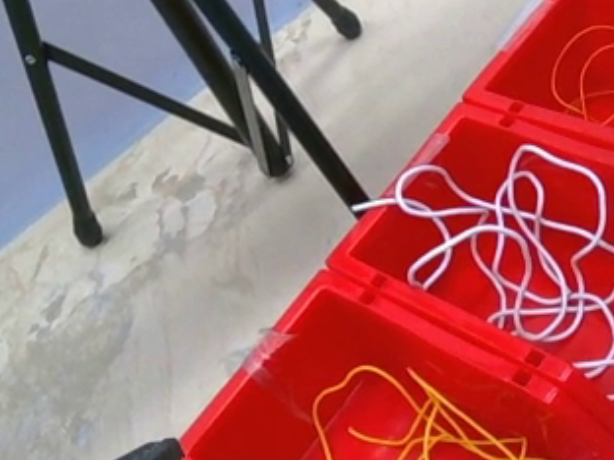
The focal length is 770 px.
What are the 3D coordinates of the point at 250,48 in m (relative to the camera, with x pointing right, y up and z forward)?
(-0.025, 0.086, 0.390)

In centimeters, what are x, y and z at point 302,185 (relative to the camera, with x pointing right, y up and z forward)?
(-0.2, 3.0, 54.5)

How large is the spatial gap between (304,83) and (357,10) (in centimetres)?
8.4

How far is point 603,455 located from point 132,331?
0.328 metres

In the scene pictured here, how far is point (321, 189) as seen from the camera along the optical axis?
1.757ft

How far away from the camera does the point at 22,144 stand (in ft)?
2.120

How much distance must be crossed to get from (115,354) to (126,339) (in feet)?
0.041

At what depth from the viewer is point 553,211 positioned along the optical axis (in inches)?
15.60

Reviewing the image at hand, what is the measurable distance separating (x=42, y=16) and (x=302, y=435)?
1.260 feet

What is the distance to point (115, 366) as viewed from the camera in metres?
0.512

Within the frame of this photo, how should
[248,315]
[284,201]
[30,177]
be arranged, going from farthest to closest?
1. [30,177]
2. [284,201]
3. [248,315]

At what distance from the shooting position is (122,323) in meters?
0.533

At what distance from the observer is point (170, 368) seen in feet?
1.613

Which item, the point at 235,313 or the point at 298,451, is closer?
the point at 298,451

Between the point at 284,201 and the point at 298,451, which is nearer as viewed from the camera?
the point at 298,451

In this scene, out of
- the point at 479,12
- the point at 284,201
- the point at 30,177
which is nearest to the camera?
the point at 284,201

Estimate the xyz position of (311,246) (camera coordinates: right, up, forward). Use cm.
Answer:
(0.4, -1.1, 50.8)

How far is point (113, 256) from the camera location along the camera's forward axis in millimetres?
578

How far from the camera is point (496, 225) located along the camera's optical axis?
0.421 metres

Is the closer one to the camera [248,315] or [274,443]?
[274,443]

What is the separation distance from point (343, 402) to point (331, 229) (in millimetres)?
135

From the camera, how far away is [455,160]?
41.1 cm

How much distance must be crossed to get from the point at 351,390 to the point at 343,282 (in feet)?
0.241
